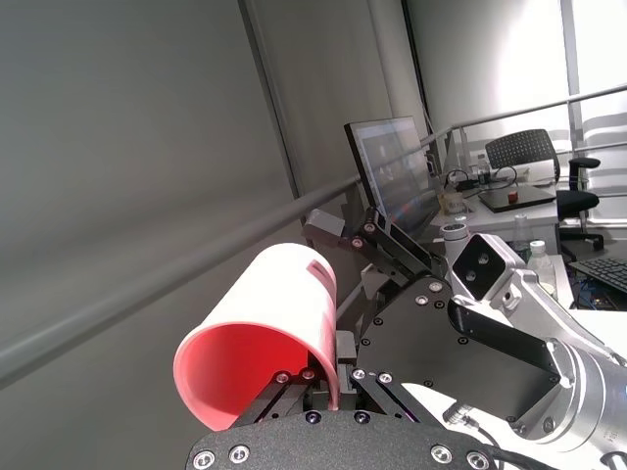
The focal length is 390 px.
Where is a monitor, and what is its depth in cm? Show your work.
Pixel: (399, 188)
Opposite edges: (378, 121), (415, 235)
Span in pixels = sqrt((415 - 378)^2 + (235 - 121)^2) = 120 px
Physical span ≈ 35.6 cm
Depth = focal length * physical span / span in pixels = 390 * 35.6 / 120 = 115.7 cm
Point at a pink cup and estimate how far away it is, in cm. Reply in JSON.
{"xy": [275, 317], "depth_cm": 14.6}
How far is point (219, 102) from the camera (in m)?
1.066
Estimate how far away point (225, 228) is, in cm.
104.8
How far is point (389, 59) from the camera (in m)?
2.498
